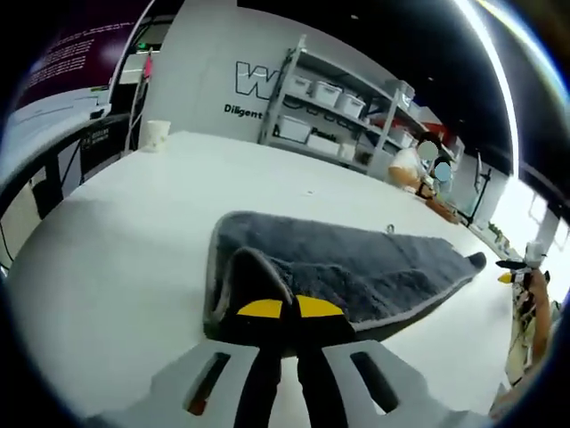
Of pixel 386,144 and pixel 232,73, the more distant from the viewpoint is pixel 386,144.
Looking through the camera, pixel 225,144 is about 74 centimetres away.
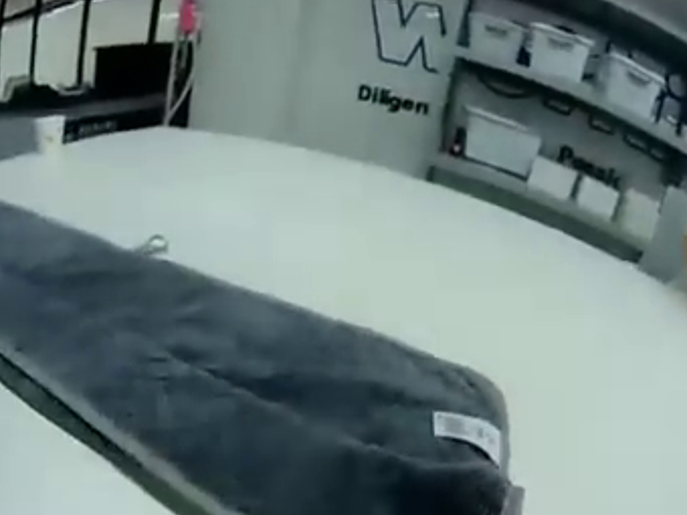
Of pixel 45,342 and pixel 370,91, the more distant from the viewpoint is pixel 370,91.
Looking through the camera, pixel 180,402 is about 21 centimetres away.
